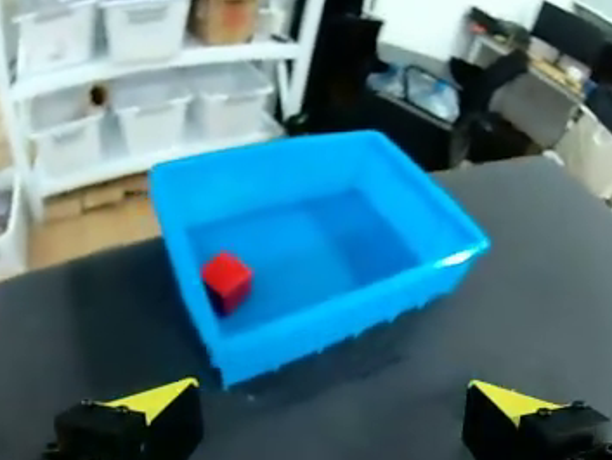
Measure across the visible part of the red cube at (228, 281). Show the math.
True size ≈ 3.9 cm
Edges: (213, 257), (241, 303)
Size in pixels = √((241 − 213)² + (303 − 257)²) = 54 px
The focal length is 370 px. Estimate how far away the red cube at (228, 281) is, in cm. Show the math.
Distance = focal length × true size / size in pixels = 370 × 3.9 / 54 = 26.7 cm
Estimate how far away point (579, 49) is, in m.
2.009
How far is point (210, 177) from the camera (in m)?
0.288
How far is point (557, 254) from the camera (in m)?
0.423
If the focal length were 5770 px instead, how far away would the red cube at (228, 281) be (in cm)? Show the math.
Distance = focal length × true size / size in pixels = 5770 × 3.9 / 54 = 416.7 cm
